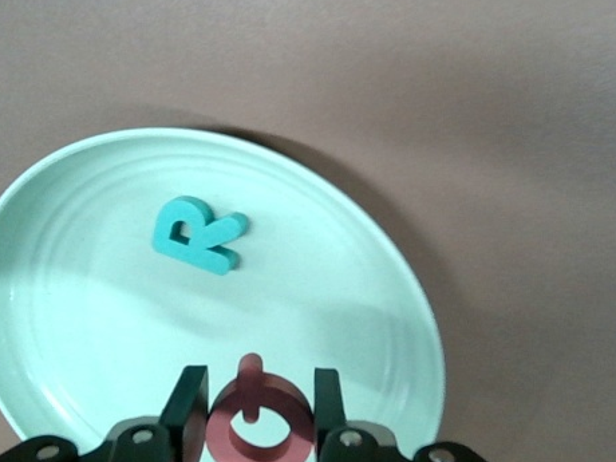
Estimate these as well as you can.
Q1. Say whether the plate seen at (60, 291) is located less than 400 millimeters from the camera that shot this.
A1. Yes.

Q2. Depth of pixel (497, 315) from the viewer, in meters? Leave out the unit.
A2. 0.209

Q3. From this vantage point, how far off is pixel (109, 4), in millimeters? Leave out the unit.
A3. 187

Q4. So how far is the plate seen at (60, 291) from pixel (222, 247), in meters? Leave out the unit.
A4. 0.081

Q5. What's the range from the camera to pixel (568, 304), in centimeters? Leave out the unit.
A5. 20.3

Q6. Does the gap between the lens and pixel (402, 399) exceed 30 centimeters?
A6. No.

